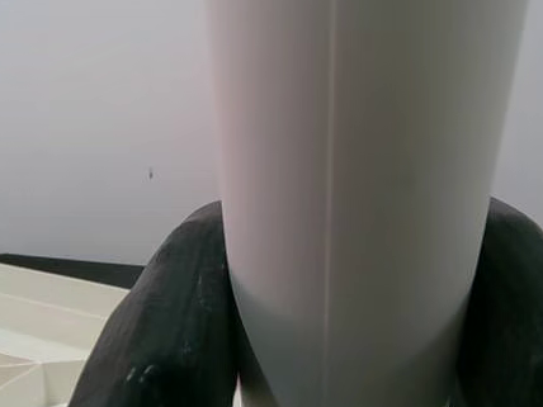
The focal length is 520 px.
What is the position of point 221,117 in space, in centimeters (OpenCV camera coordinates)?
(-0.6, -1.0, 6.0)

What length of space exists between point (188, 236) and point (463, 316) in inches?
1.54

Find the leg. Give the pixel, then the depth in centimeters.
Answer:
[368, 122], 5.3 centimeters

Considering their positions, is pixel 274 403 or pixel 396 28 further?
pixel 274 403

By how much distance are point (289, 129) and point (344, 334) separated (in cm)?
2.5

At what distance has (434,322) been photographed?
0.064 m

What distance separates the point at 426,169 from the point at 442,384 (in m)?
0.035

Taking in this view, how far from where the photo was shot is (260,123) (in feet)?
0.184

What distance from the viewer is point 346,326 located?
6.1 centimetres

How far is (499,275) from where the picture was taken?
0.213 feet

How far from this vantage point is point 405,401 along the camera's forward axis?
0.069 metres

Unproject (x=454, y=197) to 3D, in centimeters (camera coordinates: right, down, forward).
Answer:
(2.1, -0.1, 5.7)

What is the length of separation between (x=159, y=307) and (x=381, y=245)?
2.7cm

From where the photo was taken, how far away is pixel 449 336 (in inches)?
2.66

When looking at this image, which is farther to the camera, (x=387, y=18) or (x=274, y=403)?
(x=274, y=403)

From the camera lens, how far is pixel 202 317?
62 millimetres

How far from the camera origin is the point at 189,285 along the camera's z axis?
65 millimetres
